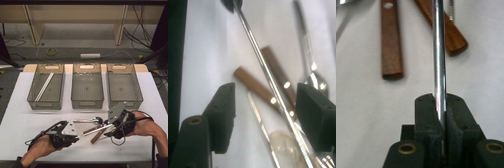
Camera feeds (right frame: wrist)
<question>Distance between the surface at <467, 120> and the surface at <352, 10> please
(Unit: cm) Just the number.</question>
<answer>15.4</answer>
<question>The surface at <427, 106> from the surface at <477, 46>, distance in cm? Just the number.</question>
<answer>9.7</answer>
<question>Which would the camera see as farther away: the surface at <427, 106> or the surface at <352, 10>?</question>
<answer>surface at <352, 10></answer>
